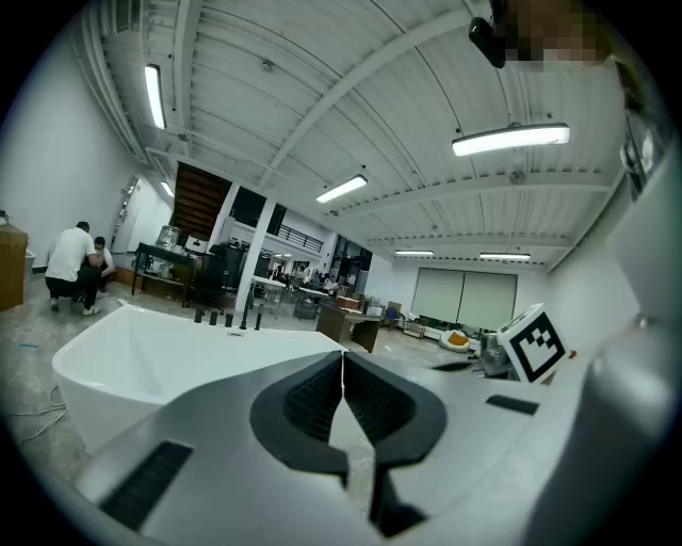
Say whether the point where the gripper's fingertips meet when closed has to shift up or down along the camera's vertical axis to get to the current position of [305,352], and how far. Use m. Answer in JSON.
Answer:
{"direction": "down", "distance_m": 0.510}

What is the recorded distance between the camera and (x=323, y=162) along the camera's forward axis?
7.878ft

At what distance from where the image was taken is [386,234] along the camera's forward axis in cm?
481.9

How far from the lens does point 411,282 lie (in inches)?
226.41

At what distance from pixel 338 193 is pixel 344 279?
407.6 cm

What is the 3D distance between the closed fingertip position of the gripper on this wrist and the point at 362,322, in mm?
2573

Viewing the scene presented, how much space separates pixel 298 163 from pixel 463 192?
2.74 metres

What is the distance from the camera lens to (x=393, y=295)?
6004 millimetres

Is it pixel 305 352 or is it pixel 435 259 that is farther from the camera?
pixel 435 259

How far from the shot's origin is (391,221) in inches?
153.07

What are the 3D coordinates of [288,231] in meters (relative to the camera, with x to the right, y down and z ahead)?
(-2.125, -1.646, 6.223)

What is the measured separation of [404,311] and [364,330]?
3824 millimetres

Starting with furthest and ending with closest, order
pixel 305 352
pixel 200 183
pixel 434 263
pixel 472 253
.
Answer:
pixel 434 263 > pixel 472 253 > pixel 200 183 > pixel 305 352

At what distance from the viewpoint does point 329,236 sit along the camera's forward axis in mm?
6547

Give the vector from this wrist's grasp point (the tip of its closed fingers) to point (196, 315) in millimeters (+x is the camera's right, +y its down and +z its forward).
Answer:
(-934, 220, 703)

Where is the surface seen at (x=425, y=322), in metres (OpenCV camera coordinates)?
(2.965, 1.751, 5.132)

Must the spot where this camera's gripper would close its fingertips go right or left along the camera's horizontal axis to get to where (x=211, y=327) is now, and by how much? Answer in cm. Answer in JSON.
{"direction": "left", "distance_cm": 84.7}

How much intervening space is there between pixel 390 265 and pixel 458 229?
3.17m

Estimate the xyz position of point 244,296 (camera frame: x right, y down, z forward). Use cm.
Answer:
(-212.8, 53.9, 323.4)

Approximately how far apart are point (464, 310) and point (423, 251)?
8.932 feet

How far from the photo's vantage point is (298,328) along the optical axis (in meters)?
3.31

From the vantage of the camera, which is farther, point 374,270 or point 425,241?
point 374,270

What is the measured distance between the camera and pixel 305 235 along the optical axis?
653.6cm

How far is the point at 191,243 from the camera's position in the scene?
3.09 metres

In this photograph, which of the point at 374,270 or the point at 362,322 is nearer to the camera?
the point at 362,322

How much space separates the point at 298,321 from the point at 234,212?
597.3 centimetres

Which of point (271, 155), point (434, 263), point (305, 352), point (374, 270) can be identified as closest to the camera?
point (305, 352)
